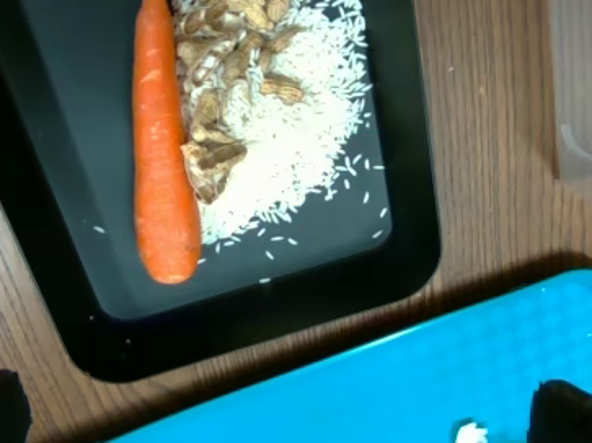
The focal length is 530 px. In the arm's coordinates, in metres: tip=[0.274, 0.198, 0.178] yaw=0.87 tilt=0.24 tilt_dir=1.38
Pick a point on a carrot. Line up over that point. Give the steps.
Carrot: at (165, 197)
Where the gripper would land: (207, 175)
Gap right in the picture ≈ -0.019 m
Gap up in the picture ≈ -0.010 m
Picture right, in the arm's axes = (cos(yaw), sin(yaw)) = (cos(0.87), sin(0.87)) = (0.645, 0.764)
Picture up, in the arm's axes = (-sin(yaw), cos(yaw)) = (-0.764, 0.645)
Move = gap right × picture right + gap up × picture up = -0.019 × (0.645, 0.764) + (-0.010) × (-0.764, 0.645) = (-0.005, -0.021) m
New position = tip + move = (0.274, 0.198) + (-0.005, -0.021) = (0.269, 0.177) m
Distance to move = √((-0.005)² + (-0.021)²) = 0.022 m
Lined up before the move (within 0.02 m)? 0.022 ≥ 0.02, so no
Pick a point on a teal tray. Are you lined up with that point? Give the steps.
Teal tray: at (335, 432)
Where the gripper would land: (207, 175)
Gap right in the picture ≈ 0.079 m
Gap up in the picture ≈ -0.186 m
Picture right, in the arm's axes = (cos(yaw), sin(yaw)) = (cos(0.87), sin(0.87)) = (0.645, 0.764)
Picture up, in the arm's axes = (-sin(yaw), cos(yaw)) = (-0.764, 0.645)
Move = gap right × picture right + gap up × picture up = 0.079 × (0.645, 0.764) + (-0.186) × (-0.764, 0.645) = (0.193, -0.060) m
New position = tip + move = (0.274, 0.198) + (0.193, -0.060) = (0.467, 0.138) m
Distance to move = √(0.193² + (-0.060)²) = 0.202 m
Lined up (within 0.02 m)? 0.202 ≥ 0.02, so no
